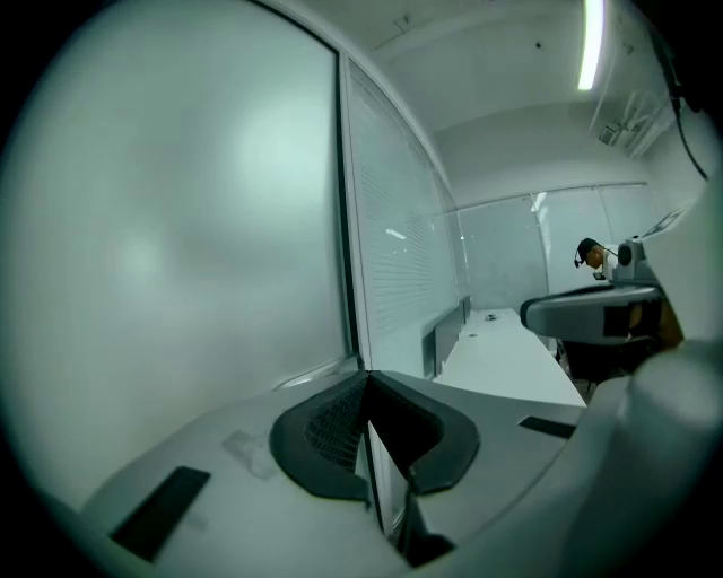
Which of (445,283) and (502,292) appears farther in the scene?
(502,292)

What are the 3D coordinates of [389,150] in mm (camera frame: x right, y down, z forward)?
(112, -599, 625)

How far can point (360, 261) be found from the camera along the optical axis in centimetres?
37.7

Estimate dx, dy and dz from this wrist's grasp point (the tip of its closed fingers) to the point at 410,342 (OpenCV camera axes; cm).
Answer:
(16.7, 15.3, 49.6)

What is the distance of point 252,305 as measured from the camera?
8.46 inches

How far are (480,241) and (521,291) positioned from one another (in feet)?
3.097

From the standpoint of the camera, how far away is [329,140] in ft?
1.176

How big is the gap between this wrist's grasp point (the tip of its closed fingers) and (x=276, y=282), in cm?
20.7

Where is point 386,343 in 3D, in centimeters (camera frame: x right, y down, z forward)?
(6.6, 15.9, 46.4)

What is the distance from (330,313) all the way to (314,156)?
1.146ft

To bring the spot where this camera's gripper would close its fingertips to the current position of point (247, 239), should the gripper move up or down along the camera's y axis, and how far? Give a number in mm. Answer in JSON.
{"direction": "up", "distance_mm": 122}

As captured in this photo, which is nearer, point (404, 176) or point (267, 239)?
point (267, 239)

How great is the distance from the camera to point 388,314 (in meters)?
0.481

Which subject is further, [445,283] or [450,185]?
[450,185]

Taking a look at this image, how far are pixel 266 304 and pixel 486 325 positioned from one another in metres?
1.784

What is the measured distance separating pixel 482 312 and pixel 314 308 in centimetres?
243.7

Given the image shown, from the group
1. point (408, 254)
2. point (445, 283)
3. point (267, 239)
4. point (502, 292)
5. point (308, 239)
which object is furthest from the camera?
point (502, 292)

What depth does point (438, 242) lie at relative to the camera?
109.6cm

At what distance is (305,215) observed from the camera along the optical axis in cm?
29.9

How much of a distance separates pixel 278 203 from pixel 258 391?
0.977 feet

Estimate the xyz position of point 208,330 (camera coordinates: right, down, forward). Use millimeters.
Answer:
(-192, 53, 165)

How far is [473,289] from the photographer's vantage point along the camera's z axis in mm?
2330

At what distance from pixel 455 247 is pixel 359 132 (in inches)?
63.54

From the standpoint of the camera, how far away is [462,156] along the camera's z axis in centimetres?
215.3

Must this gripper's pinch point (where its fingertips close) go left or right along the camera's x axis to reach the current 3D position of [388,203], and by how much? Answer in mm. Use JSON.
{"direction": "right", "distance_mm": 76}

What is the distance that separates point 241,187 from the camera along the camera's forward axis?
20.5cm

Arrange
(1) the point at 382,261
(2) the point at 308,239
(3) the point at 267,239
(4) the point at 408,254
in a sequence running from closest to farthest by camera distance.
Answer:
(3) the point at 267,239
(2) the point at 308,239
(1) the point at 382,261
(4) the point at 408,254
